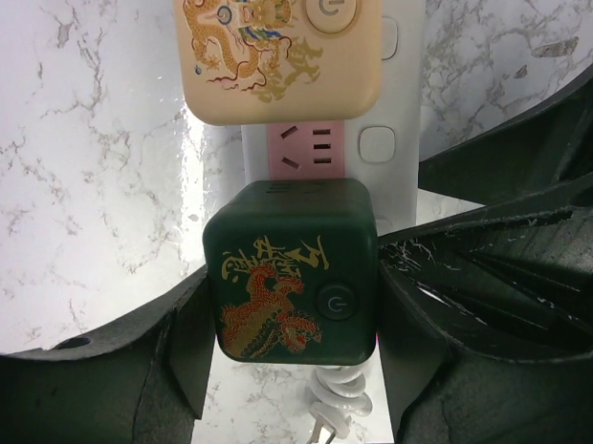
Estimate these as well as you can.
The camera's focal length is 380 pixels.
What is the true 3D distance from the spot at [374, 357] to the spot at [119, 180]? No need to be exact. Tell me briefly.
Around 20 centimetres.
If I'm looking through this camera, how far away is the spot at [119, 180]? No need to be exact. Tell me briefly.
It's 21 centimetres away.
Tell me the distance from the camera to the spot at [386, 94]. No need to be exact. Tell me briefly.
The spot at [386, 94] sits about 16 centimetres away.
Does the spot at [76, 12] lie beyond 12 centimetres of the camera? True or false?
True
